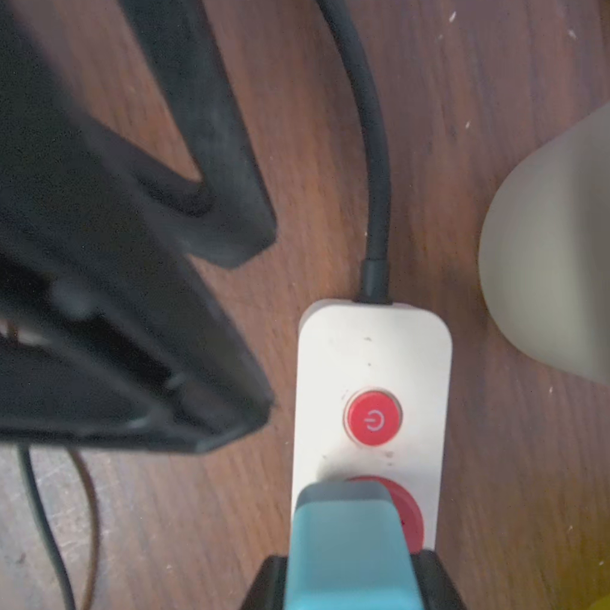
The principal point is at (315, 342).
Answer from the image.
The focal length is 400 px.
Query: x, y, z in m of the red button relative to the camera (x right, y down, z forward)?
Result: 0.012, 0.021, 0.122
Query: With axes x right, y down, z forward, give the vector in m that goes from the camera to the teal plug.
Result: 0.003, 0.041, 0.077
